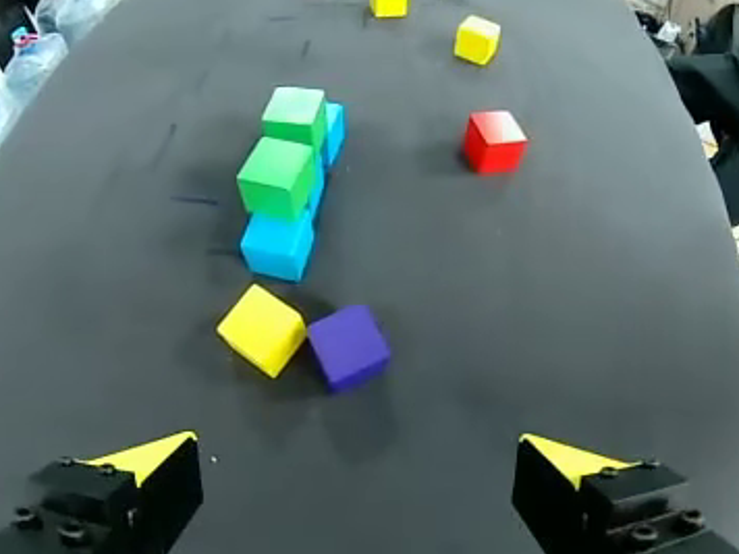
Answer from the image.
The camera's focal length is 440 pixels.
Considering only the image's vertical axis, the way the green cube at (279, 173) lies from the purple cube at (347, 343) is up.
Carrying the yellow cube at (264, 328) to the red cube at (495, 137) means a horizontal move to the right in the frame.
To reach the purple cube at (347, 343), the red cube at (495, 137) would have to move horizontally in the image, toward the left.
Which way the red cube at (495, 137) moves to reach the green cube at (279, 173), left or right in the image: left.
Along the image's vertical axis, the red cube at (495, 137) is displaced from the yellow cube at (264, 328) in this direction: up.
